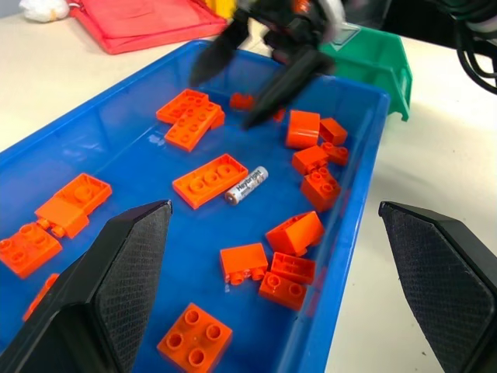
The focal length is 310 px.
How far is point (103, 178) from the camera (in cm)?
26.7
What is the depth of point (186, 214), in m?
0.249
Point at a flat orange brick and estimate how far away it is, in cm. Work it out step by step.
Position in the image: (211, 180)
Edge pixels: (181, 197), (238, 162)
Apparent size = √((238 - 181)² + (197 - 162)²) = 67 px
True size ≈ 6.0 cm
Depth = focal length · true size / apparent size = 310 · 6.0 / 67 = 27.8 cm
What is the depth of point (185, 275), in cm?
21.3
